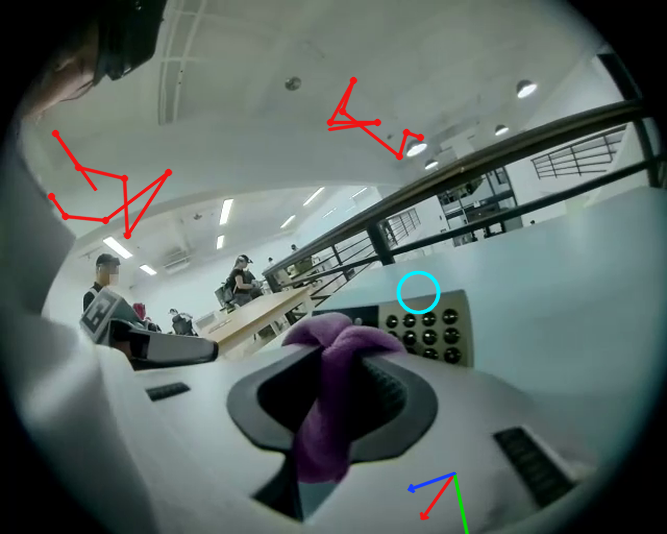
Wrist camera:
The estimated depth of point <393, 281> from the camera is 0.408 m.
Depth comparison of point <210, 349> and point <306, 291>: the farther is point <306, 291>.
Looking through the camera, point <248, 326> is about 0.723 m away.
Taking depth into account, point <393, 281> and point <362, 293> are 0.092 m apart.
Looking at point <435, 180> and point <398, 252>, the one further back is point <398, 252>.
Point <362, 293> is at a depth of 0.433 m.
